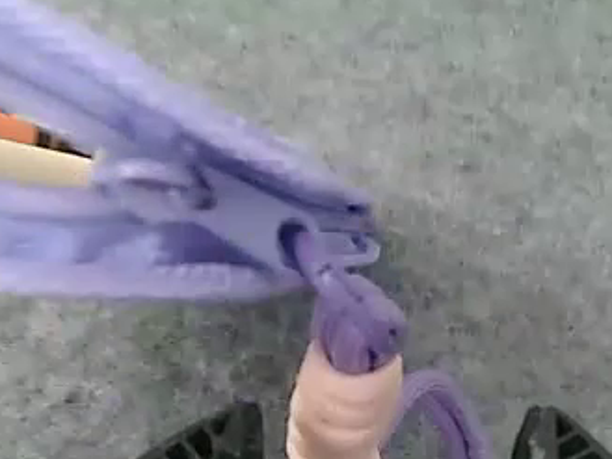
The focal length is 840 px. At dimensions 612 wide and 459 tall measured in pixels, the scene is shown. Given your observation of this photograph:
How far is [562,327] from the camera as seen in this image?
0.253 m

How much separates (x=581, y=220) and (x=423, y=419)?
89mm

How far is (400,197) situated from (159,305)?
0.089 metres

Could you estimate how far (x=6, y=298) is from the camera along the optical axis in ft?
0.920

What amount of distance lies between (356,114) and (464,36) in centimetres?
5.8

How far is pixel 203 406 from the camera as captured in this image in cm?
24.9

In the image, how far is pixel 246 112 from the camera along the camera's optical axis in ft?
1.053

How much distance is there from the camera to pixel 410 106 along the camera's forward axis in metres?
0.314

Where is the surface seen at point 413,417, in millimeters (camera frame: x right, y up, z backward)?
(31, -54, -240)

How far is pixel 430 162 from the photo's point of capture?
297mm

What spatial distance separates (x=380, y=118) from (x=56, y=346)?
0.140 meters

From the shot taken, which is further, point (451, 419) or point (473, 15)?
point (473, 15)

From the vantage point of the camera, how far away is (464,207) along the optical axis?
284 mm

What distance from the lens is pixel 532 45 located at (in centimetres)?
32.7

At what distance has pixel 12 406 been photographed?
0.839 ft

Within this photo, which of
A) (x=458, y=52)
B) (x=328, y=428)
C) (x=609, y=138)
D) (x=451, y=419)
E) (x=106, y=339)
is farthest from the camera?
(x=458, y=52)

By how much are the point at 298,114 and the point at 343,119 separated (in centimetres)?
1.7

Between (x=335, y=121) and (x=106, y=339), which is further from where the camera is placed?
(x=335, y=121)

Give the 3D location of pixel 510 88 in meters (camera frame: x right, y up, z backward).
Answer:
(0.077, 0.053, -0.315)

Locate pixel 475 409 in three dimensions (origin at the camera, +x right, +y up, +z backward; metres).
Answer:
(0.049, -0.052, -0.240)

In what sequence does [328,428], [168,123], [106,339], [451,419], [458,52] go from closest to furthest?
[168,123]
[328,428]
[451,419]
[106,339]
[458,52]

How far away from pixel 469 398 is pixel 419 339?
0.080 ft

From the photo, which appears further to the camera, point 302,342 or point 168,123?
point 302,342
